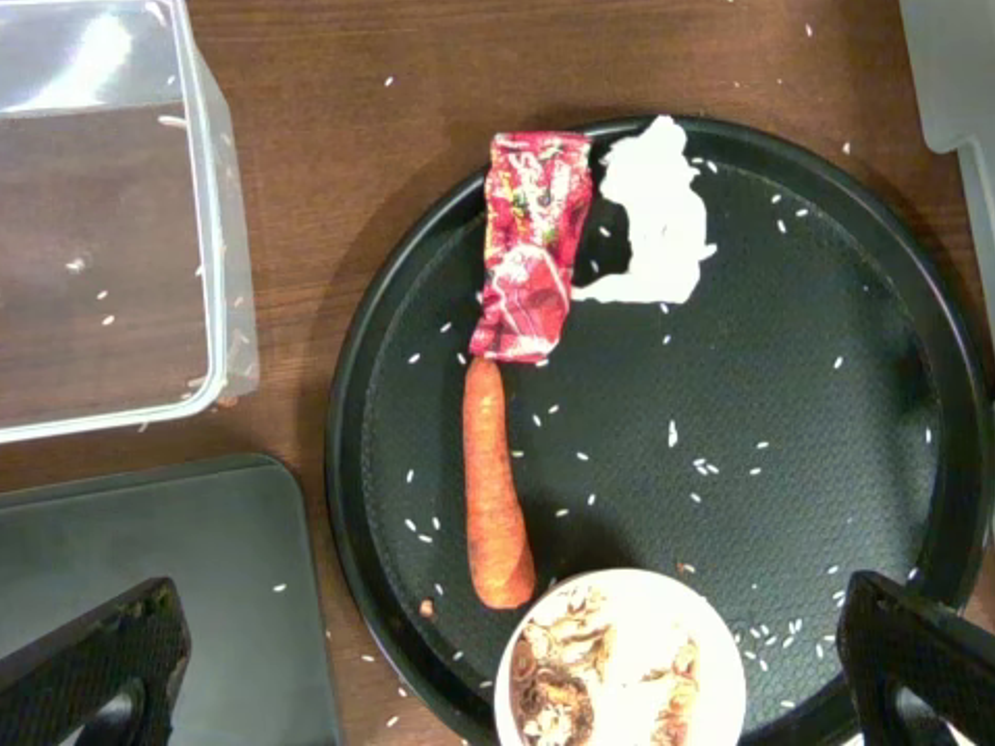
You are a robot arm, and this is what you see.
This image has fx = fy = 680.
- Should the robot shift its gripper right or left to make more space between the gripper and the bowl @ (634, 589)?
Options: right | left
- left
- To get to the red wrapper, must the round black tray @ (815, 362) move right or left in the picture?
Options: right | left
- left
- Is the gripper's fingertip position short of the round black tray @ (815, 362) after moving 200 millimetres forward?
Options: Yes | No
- Yes
